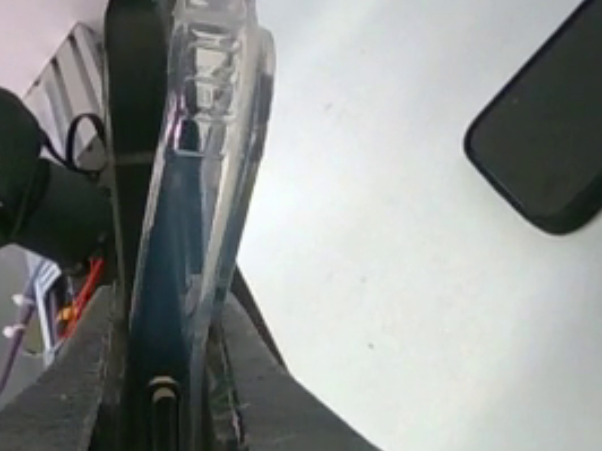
Depth-wise, the spot at (453,41) exceeds the spot at (410,431) by 8 cm.
The distance between the lens and the spot at (551,159) is 36 cm.
The estimated depth of the spot at (118,449) from the camera is 8 cm.
The Euclidean distance from the spot at (551,159) to the spot at (317,44) measures 21 cm.
In camera coordinates, the spot at (317,44) has a depth of 54 cm.
Between the spot at (186,363) and the spot at (485,273), the one more in the foreground is the spot at (186,363).
